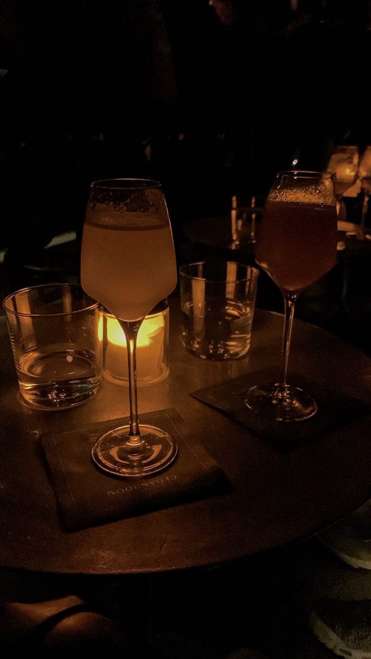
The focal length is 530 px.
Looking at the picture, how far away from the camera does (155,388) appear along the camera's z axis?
2.61ft

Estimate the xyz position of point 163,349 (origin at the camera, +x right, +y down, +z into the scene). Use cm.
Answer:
(-4, 3, 84)

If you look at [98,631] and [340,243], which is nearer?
[98,631]

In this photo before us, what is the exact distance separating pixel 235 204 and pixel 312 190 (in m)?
1.26

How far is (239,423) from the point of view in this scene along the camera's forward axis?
694mm

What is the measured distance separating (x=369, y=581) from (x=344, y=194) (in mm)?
1598

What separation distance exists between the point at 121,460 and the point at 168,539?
0.14 meters

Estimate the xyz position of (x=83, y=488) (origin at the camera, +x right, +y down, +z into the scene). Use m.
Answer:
(-0.11, 0.17, 0.56)

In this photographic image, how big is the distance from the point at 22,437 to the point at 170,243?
11.9 inches

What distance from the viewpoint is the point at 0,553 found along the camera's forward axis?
1.56ft

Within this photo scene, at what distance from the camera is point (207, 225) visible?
6.87 ft

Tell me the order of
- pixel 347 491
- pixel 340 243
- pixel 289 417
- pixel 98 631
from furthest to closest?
pixel 340 243, pixel 289 417, pixel 347 491, pixel 98 631

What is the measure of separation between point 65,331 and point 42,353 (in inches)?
2.0

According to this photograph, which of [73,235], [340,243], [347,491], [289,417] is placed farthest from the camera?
[73,235]

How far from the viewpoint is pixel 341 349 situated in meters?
0.93

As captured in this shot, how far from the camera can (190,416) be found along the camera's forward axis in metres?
0.71

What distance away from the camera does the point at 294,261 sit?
29.3 inches

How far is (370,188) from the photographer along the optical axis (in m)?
2.05

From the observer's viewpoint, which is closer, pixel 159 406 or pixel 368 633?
pixel 159 406

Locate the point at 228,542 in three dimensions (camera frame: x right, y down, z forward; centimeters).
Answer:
(4, 20, 49)

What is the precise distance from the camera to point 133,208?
58cm

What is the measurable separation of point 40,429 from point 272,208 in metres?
0.44

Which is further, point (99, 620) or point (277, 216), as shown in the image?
point (277, 216)
